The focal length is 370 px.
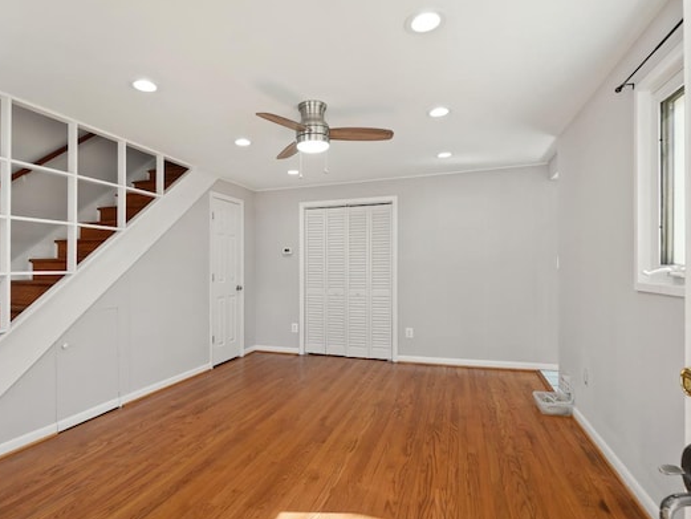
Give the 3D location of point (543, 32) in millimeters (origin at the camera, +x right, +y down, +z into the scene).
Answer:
(985, -1140, 1940)

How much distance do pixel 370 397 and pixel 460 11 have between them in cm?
316

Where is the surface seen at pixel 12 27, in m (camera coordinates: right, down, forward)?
(-1.62, -1.13, 1.69)

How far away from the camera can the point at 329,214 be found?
529 centimetres

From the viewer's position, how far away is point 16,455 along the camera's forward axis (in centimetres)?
238

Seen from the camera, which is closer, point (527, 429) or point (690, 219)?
point (690, 219)

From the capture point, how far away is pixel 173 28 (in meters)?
1.76

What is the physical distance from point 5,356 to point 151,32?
7.61 ft

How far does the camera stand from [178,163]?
13.3 ft

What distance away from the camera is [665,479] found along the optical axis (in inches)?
72.0

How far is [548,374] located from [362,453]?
9.22 feet

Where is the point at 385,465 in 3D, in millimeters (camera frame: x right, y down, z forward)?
(248, 1327, 2428)

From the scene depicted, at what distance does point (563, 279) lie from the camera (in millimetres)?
3472

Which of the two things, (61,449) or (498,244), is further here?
(498,244)

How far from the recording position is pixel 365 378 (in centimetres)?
426

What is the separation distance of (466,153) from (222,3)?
9.86ft

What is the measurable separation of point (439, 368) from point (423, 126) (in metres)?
2.95

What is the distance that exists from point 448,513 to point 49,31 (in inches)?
124

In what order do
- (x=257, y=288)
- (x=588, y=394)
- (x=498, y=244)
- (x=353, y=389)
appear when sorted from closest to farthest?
(x=588, y=394)
(x=353, y=389)
(x=498, y=244)
(x=257, y=288)

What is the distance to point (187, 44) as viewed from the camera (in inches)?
74.5

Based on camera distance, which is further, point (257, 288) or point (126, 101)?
point (257, 288)

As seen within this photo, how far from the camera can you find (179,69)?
213cm

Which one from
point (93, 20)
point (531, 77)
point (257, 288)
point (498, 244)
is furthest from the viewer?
point (257, 288)
